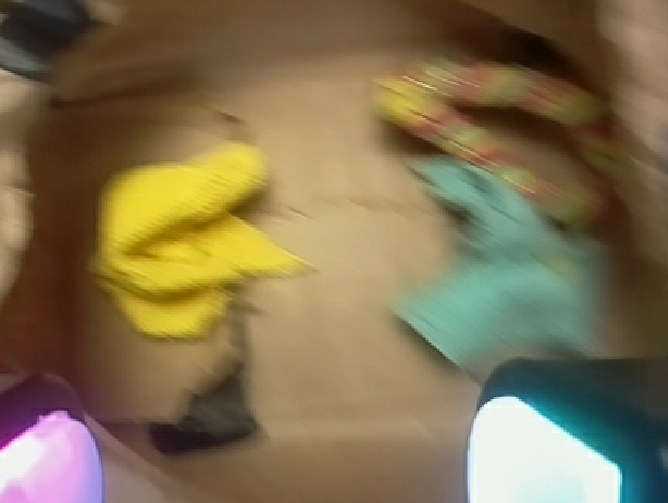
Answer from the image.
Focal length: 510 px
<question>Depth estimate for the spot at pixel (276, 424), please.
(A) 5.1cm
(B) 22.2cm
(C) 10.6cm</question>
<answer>B</answer>
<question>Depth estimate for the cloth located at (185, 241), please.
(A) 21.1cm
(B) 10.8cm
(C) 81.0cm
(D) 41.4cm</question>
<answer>A</answer>
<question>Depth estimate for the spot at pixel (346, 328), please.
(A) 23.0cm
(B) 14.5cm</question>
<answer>A</answer>
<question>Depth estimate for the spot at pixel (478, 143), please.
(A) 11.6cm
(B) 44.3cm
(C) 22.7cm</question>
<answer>C</answer>
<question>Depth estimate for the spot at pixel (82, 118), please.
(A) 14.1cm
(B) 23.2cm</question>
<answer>B</answer>
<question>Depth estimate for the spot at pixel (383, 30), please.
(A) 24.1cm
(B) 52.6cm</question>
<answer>A</answer>
